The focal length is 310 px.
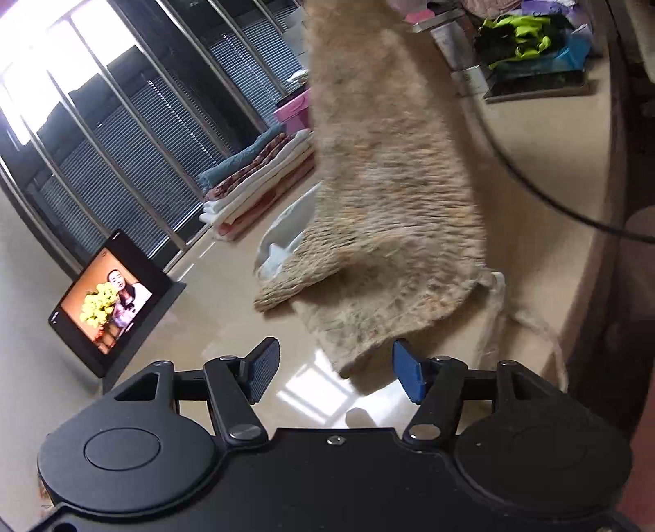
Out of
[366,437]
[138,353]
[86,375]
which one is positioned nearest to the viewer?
[366,437]

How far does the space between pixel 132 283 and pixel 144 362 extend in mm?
254

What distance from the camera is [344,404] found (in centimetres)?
16.4

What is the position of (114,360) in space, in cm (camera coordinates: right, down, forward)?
(-48.0, 19.8, 50.9)

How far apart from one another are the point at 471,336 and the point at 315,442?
4.70 inches

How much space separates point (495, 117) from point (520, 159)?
13.1 centimetres

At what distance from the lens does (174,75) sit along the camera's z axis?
2.207 ft

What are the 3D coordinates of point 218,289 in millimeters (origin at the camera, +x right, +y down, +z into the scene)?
(-168, 29, 412)

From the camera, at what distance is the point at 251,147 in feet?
1.864

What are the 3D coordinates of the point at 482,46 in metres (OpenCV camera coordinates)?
(0.241, -0.369, 0.360)

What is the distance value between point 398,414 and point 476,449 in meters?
0.098

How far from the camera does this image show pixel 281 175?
0.552 m

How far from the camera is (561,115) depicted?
237mm

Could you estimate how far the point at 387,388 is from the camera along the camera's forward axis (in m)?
0.156

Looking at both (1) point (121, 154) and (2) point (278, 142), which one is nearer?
(2) point (278, 142)

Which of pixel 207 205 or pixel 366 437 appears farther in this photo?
pixel 207 205

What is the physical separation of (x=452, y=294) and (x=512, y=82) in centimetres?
40.1

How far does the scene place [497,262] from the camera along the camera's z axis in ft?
0.567

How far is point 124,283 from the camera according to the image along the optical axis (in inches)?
21.94

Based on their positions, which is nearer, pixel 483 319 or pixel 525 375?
pixel 525 375

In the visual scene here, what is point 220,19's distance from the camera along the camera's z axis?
0.665 metres

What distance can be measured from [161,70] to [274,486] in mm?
943

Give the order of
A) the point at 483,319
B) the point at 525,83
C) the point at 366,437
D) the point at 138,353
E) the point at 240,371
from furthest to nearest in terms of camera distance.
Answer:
the point at 138,353, the point at 525,83, the point at 483,319, the point at 240,371, the point at 366,437
